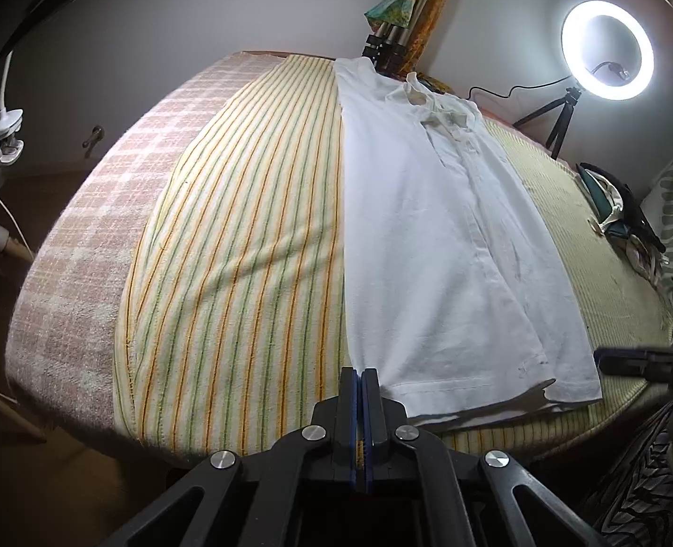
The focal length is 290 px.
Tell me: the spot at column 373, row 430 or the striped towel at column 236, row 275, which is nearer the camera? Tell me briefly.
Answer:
It's the spot at column 373, row 430.
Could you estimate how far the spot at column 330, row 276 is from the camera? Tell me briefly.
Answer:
Looks like 16.7 cm.
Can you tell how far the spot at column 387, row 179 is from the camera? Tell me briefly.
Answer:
Approximately 22.5 cm.
